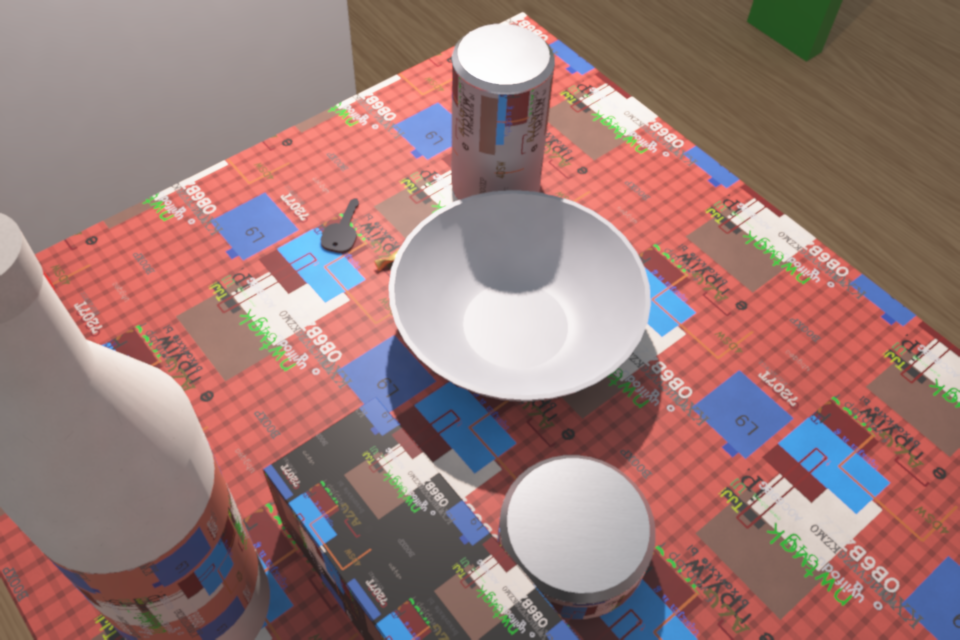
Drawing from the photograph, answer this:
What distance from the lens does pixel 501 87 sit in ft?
1.884

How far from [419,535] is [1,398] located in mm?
214

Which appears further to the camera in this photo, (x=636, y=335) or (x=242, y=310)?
(x=242, y=310)

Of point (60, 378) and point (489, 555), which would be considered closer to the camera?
point (60, 378)

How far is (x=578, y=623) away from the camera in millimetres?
505

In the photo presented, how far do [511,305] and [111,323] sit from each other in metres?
0.264

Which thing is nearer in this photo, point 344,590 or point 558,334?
point 344,590

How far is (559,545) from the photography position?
49.3 centimetres

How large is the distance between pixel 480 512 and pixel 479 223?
199 millimetres

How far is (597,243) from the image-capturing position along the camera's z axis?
0.619m

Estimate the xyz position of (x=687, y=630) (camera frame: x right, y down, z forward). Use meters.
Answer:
(0.113, 0.169, 0.504)

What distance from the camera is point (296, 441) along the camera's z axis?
563 millimetres

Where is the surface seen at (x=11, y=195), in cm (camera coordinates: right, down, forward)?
(-49.1, -13.0, 97.3)

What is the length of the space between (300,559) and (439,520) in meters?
0.106

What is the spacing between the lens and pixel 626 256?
1.976ft

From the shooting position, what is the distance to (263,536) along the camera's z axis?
52.8 cm

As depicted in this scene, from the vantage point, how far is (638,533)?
0.499 m
